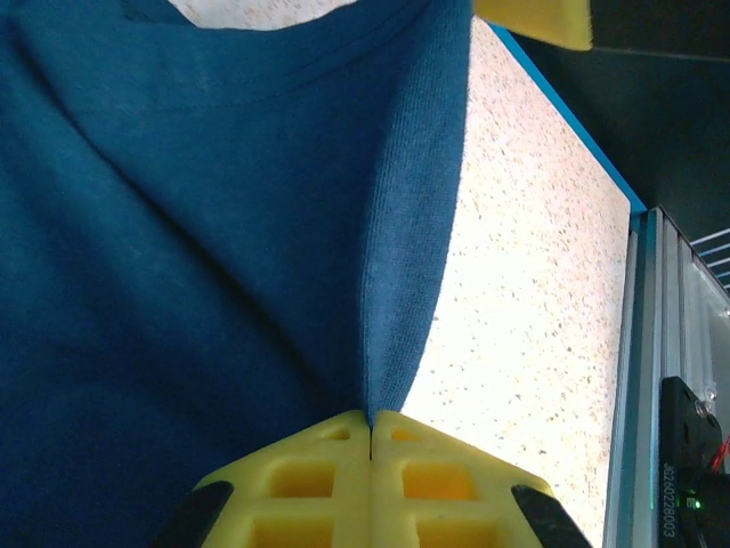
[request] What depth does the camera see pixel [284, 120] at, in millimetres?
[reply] 125 millimetres.
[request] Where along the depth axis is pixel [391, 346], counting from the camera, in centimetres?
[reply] 9.1 centimetres.
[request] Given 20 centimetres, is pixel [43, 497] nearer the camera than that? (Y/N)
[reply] Y.
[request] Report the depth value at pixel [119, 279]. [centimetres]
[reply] 12.2 centimetres.
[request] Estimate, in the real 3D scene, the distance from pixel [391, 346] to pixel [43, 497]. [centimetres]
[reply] 9.3 centimetres.
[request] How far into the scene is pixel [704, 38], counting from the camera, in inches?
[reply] 3.5 inches.
